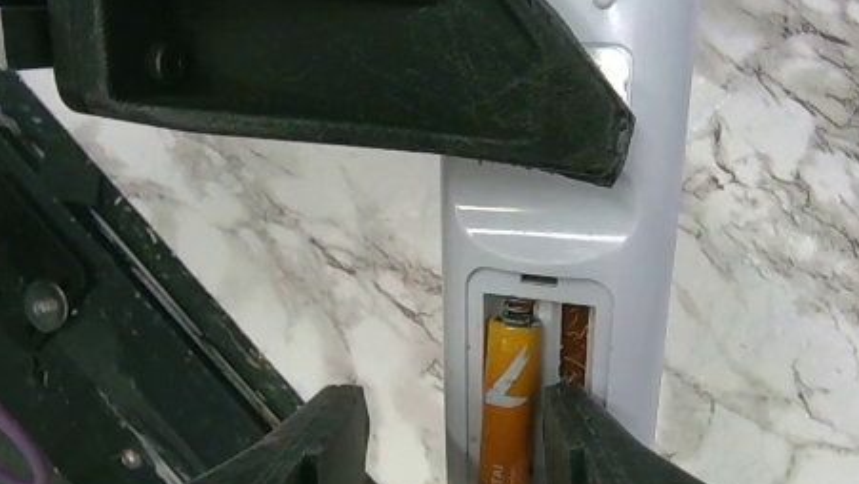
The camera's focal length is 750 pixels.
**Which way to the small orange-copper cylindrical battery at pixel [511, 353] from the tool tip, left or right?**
right

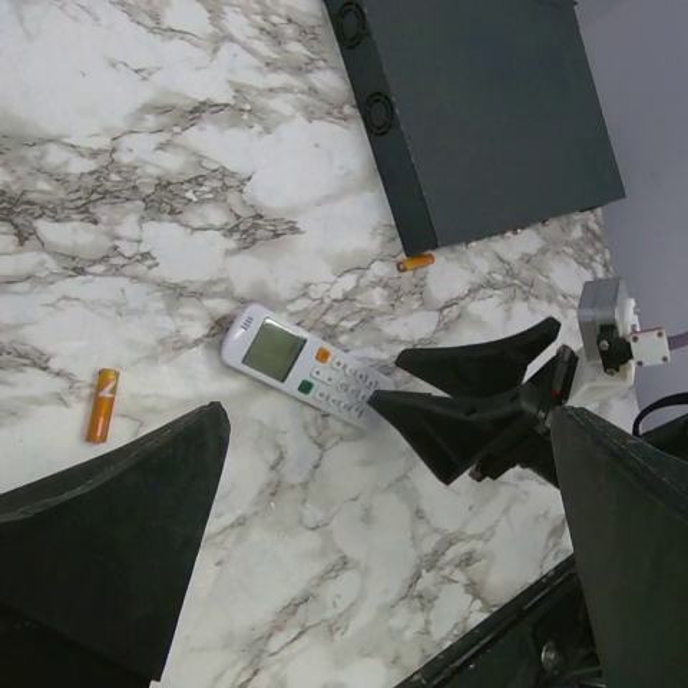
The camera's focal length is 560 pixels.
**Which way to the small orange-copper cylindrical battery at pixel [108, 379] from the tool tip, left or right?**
left

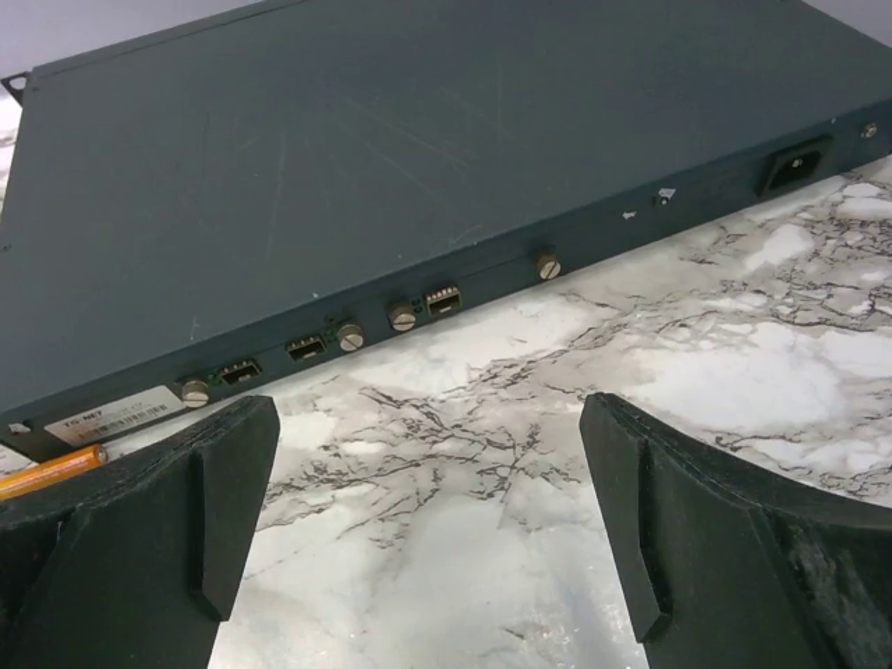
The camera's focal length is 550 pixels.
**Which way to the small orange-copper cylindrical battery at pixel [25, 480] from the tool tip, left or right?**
left

